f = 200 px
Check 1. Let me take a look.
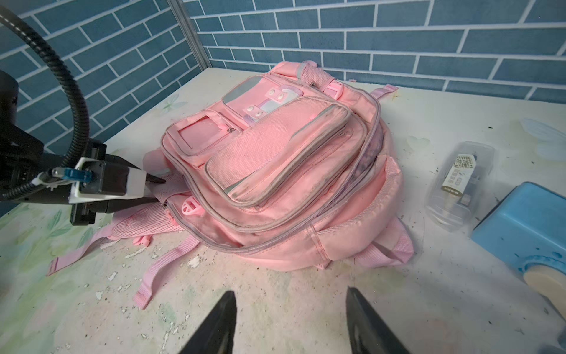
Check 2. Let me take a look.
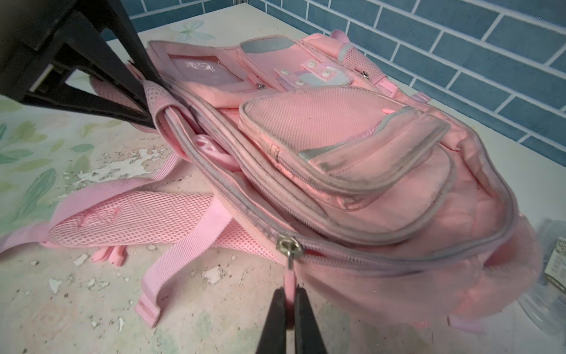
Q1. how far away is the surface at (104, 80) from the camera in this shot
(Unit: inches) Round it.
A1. Roughly 5 inches

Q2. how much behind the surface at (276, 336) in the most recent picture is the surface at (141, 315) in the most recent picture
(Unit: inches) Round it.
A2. Roughly 4 inches

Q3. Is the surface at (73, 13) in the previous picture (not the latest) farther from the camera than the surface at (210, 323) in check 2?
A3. Yes

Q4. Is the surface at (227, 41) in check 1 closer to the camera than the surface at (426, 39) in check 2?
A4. No

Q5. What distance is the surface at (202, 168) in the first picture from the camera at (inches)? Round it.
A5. Roughly 11 inches

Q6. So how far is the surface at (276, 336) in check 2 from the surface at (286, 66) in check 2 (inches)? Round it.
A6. Roughly 11 inches

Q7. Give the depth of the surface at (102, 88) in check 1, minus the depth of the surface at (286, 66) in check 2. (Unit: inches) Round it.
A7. 12 inches

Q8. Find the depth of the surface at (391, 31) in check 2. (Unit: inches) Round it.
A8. Roughly 16 inches

